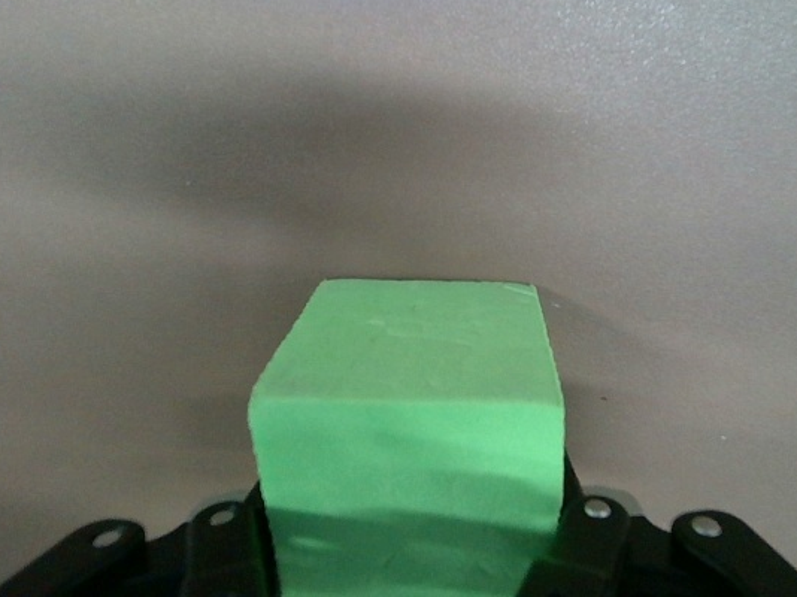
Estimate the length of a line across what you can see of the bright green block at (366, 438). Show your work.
Actual size ≈ 5.8 cm
Edges: (252, 438), (563, 438)
Apparent size = 563 − 252 = 311 px
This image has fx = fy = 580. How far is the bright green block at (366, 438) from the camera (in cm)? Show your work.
Distance = focal length × actual size / apparent size = 580 × 5.8 / 311 = 10.8 cm
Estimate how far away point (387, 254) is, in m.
0.158
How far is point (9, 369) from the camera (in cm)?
17.4
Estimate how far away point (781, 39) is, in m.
0.138
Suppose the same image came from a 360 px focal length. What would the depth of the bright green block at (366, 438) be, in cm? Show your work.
Distance = focal length × actual size / apparent size = 360 × 5.8 / 311 = 6.7 cm
